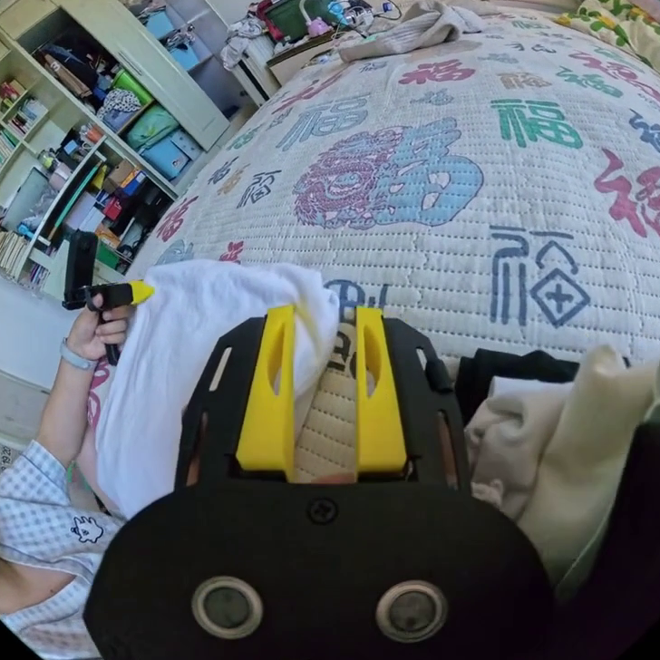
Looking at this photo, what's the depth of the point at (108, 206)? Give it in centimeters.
157.5 cm
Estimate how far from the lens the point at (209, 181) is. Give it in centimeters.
47.4 cm
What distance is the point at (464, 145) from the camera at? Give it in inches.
7.8 in
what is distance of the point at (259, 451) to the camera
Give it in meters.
0.062 m
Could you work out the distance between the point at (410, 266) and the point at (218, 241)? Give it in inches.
11.0 in
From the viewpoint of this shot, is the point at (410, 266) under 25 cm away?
yes
